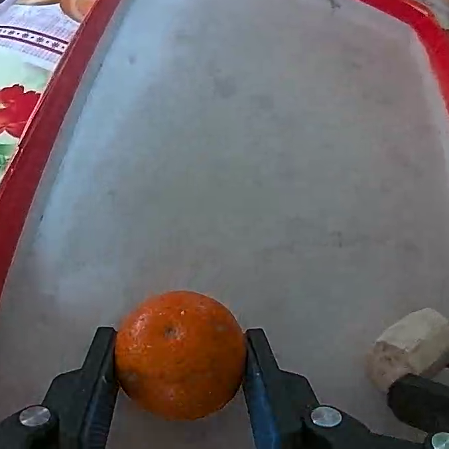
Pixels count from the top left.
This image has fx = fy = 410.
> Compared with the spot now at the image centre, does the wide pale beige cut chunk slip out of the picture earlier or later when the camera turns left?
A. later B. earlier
B
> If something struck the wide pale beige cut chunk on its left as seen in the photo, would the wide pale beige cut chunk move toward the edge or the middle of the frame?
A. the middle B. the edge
B
